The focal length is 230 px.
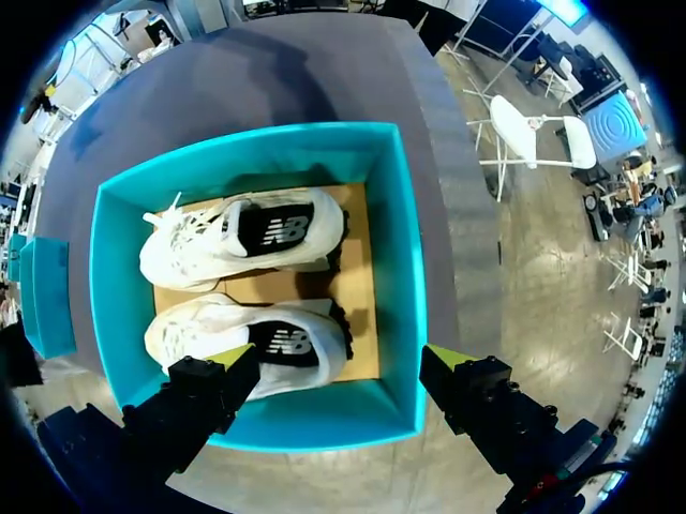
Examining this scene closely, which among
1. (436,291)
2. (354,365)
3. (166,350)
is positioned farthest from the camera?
(436,291)

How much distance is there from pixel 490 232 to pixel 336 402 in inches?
14.30

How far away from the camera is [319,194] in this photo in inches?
7.46

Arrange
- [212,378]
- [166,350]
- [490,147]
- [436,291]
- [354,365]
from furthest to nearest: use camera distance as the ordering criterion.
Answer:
[490,147] → [436,291] → [354,365] → [166,350] → [212,378]

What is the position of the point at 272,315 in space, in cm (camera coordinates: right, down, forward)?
(-6.5, 5.0, 20.4)

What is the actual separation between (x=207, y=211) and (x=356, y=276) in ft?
0.660

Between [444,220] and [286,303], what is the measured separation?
0.265 meters

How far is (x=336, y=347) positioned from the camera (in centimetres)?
19.8

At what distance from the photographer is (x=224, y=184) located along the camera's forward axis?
25.5 centimetres

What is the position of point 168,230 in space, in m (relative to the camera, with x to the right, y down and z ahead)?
(-0.201, -0.037, 0.207)

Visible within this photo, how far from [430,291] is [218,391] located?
310 mm

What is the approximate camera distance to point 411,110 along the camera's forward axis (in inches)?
13.29

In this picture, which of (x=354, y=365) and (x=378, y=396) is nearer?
(x=378, y=396)

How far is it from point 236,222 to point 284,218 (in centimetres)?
8.2

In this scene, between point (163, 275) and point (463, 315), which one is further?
point (463, 315)

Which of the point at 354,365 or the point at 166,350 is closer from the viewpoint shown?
the point at 166,350

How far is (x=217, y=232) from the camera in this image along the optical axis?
0.607ft

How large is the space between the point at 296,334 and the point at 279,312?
2.10 inches

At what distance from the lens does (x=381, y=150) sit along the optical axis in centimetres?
21.8

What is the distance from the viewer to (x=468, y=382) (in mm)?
60

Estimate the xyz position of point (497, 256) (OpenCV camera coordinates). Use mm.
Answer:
(280, -11, 335)

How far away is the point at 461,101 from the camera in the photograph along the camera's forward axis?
1.248 meters

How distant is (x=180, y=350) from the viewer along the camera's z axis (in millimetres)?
183
